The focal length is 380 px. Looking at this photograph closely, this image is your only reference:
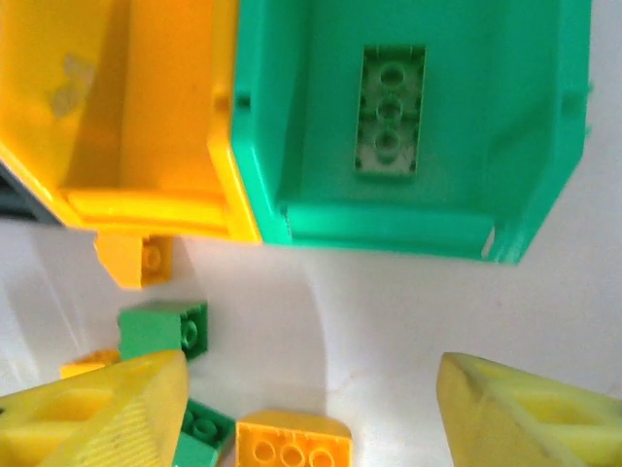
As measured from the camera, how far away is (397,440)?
21.2cm

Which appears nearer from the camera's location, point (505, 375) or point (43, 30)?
point (505, 375)

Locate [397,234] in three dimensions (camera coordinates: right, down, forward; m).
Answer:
(0.040, 0.001, 0.173)

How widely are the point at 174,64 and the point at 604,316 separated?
277 millimetres

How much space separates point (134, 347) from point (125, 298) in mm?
49

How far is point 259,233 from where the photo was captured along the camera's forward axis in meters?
0.189

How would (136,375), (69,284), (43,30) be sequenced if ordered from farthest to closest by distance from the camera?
(69,284) → (43,30) → (136,375)

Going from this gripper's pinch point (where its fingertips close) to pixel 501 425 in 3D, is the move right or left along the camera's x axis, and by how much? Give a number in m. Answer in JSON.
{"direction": "right", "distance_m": 0.032}

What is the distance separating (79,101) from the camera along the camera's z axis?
0.208 meters

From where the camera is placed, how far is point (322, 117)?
21.5 cm

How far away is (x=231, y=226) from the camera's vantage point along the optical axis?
7.40 inches

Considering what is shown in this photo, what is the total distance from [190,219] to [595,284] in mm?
207

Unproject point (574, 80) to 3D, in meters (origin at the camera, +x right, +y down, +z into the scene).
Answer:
(0.086, -0.049, 0.122)

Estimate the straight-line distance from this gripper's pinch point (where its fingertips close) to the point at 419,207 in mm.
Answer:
96

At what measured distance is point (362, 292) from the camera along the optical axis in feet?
0.707

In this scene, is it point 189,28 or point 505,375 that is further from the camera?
point 189,28

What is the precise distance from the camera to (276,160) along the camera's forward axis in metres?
0.170

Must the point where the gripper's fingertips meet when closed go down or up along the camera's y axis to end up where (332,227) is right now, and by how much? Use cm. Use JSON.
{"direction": "up", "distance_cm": 3.7}

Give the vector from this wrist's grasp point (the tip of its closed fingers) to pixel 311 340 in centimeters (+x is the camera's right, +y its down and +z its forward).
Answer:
(0.0, 2.8, 12.8)

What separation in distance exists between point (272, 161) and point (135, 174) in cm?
12.1

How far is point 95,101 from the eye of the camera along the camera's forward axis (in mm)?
220

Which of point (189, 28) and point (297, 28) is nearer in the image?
point (297, 28)

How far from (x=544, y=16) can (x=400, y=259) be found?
123mm

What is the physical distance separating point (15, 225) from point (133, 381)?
265mm

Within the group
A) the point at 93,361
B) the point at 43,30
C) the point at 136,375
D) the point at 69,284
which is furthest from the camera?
the point at 69,284

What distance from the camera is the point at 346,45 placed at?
0.212 m

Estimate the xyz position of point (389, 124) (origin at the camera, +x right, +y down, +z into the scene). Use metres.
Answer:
(0.039, -0.054, 0.186)
